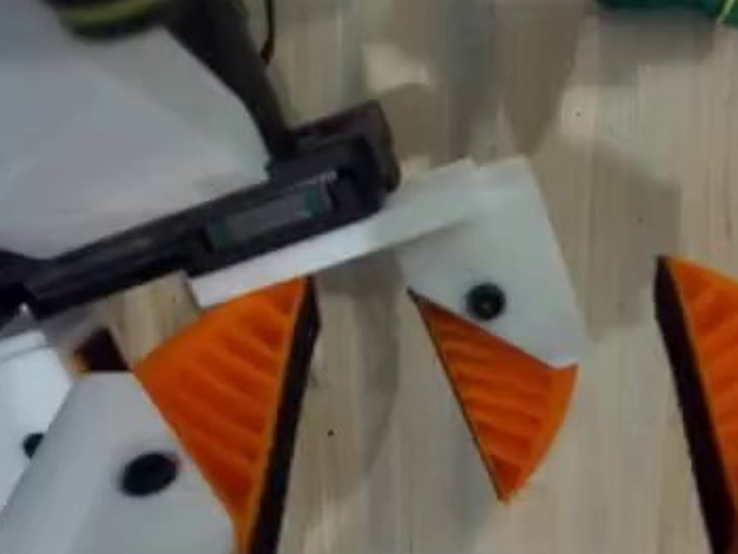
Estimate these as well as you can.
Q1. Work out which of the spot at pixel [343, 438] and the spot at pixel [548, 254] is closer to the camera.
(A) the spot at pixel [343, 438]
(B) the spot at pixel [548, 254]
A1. B

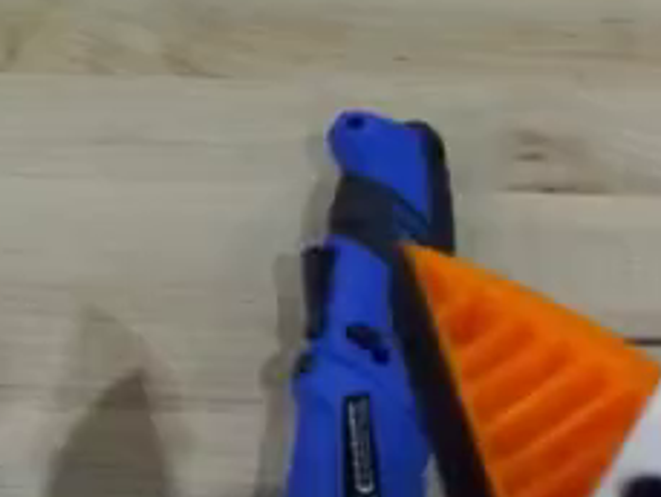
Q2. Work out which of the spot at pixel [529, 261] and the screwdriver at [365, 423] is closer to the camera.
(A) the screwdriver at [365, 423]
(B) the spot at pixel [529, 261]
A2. A

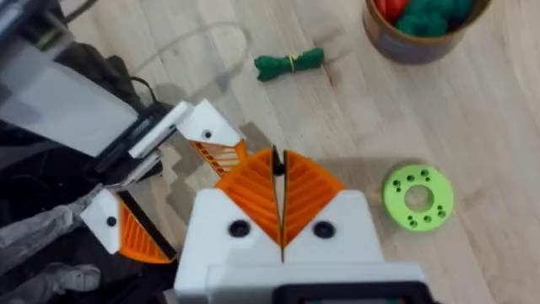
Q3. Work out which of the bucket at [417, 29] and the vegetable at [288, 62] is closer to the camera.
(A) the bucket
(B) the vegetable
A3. A

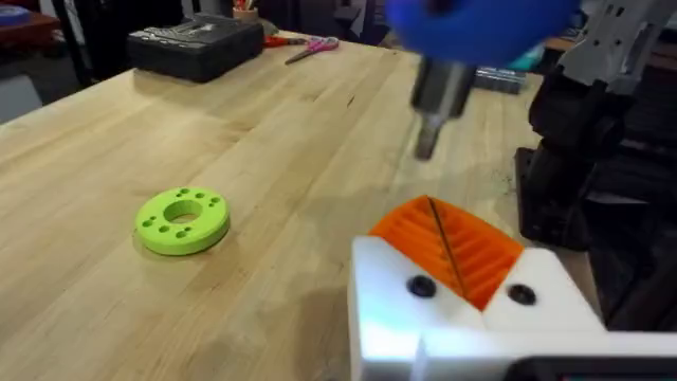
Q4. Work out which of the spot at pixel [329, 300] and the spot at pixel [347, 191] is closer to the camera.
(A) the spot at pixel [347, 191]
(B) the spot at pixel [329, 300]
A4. B

